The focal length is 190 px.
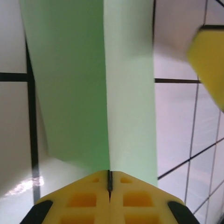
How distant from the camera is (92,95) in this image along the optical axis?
118 millimetres

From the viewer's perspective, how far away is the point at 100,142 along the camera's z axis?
0.129m

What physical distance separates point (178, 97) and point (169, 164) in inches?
2.95

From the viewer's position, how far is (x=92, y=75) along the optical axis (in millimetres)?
116

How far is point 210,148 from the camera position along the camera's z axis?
11.60 inches

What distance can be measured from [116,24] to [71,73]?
0.049 meters

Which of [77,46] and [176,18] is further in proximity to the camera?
[176,18]

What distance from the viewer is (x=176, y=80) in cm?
18.9

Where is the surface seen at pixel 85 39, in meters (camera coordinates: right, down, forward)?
(-0.016, -0.042, 0.108)

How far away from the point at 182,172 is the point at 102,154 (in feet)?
0.481

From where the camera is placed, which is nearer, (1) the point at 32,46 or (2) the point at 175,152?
(1) the point at 32,46

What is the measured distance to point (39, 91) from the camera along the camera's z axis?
0.094 m

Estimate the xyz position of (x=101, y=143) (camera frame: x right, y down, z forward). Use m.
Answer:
(-0.007, 0.023, 0.130)

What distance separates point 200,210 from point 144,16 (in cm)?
31.6

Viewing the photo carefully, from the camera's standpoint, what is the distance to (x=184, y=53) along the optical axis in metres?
0.193

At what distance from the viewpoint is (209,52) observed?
90mm

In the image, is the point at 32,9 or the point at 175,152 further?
the point at 175,152
